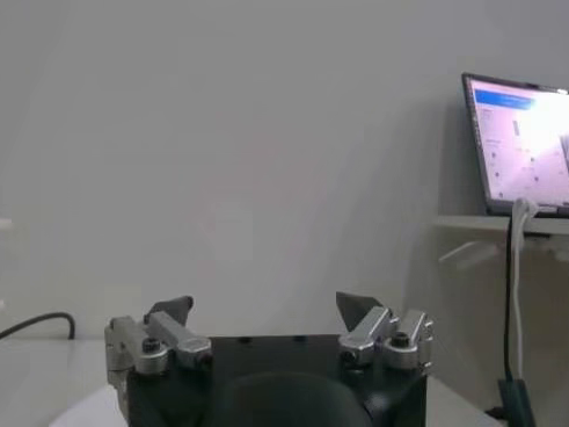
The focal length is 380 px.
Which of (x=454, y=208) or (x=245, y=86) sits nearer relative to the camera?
(x=245, y=86)

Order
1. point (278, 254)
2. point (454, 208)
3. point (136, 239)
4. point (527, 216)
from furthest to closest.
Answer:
point (454, 208) → point (278, 254) → point (136, 239) → point (527, 216)

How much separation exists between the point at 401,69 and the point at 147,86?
419 mm

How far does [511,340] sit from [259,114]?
0.45 metres

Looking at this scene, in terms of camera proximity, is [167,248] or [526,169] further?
[526,169]

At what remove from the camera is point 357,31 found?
643mm

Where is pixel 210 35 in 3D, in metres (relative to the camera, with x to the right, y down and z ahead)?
(-0.114, -0.270, 0.577)

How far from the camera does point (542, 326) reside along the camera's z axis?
60.1 centimetres

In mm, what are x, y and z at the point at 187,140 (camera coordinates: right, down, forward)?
(-148, -109, 570)

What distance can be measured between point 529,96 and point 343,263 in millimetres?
442

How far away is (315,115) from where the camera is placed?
24.59 inches

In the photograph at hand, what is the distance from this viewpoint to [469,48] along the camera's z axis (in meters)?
0.70

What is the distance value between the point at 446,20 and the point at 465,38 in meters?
0.05

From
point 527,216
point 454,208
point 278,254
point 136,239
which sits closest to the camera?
point 527,216

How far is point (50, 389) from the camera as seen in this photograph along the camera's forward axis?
0.40 metres

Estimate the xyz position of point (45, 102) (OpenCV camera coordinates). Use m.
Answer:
(-0.339, -0.157, 0.517)

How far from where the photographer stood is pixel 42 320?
50.5 cm

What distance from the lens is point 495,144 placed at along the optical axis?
0.65 m

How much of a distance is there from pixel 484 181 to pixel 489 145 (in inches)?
2.61

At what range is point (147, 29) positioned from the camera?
0.55 meters

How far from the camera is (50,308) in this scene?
0.53m

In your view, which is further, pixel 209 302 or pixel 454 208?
pixel 454 208

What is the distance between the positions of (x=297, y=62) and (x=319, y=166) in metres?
0.17
